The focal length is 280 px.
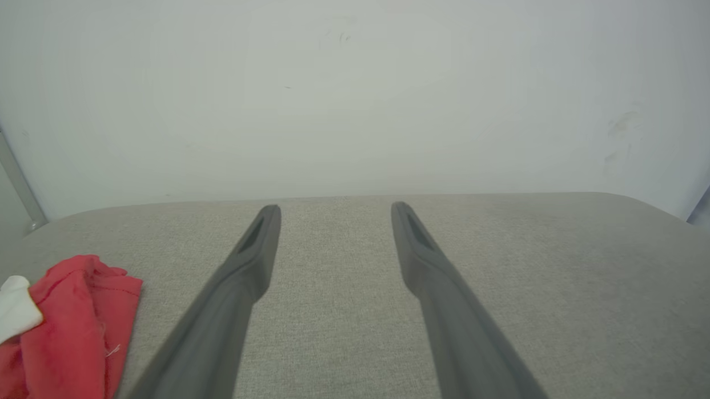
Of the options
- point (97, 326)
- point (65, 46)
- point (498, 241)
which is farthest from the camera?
point (65, 46)

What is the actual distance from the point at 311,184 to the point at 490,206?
368mm

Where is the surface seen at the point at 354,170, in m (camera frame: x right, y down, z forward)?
(-0.003, -0.066, 0.637)

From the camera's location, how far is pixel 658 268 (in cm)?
34.8

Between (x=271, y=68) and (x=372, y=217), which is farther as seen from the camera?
(x=271, y=68)

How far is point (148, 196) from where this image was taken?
0.588 m

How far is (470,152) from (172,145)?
0.651 meters

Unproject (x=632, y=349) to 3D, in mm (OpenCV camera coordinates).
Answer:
(250, 135, 245)

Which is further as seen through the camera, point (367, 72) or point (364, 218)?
point (367, 72)

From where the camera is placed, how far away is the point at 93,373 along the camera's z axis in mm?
176

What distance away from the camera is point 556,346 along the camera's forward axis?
0.803 ft

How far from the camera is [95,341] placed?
0.191 metres

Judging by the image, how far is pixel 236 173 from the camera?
1.957 ft

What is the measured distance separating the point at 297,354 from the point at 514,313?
0.675ft

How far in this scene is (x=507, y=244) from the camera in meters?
0.372

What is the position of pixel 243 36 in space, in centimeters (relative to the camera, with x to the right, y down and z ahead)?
(-19.9, -29.2, 48.2)

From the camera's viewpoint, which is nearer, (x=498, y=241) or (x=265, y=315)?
(x=265, y=315)

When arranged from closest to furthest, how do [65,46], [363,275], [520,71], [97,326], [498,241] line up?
[97,326], [363,275], [498,241], [65,46], [520,71]

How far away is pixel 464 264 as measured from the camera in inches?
12.98

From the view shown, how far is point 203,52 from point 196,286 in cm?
42.3

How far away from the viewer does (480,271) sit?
321mm

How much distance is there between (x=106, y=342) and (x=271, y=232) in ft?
0.706

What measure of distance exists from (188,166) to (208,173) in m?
0.041
